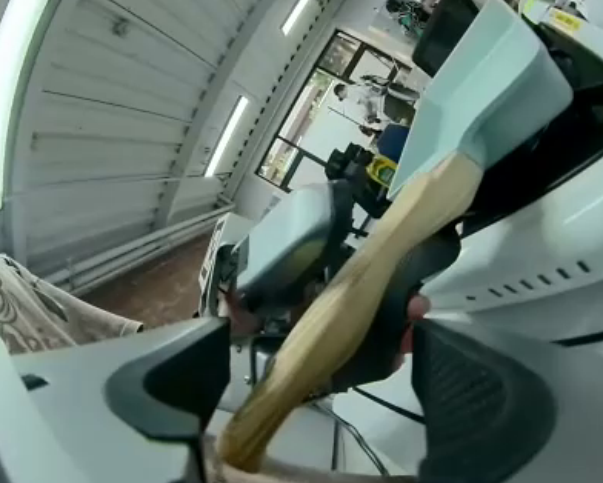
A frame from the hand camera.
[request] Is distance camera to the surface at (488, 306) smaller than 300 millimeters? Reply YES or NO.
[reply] YES
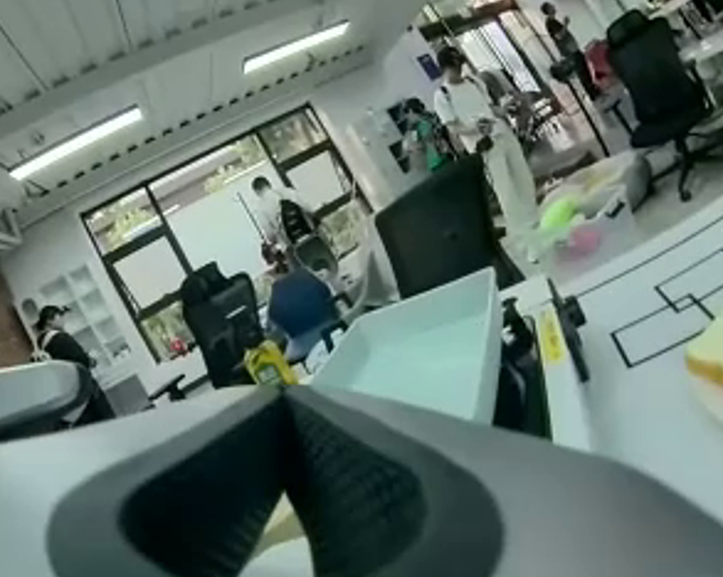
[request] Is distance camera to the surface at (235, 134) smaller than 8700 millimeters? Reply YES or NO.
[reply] YES
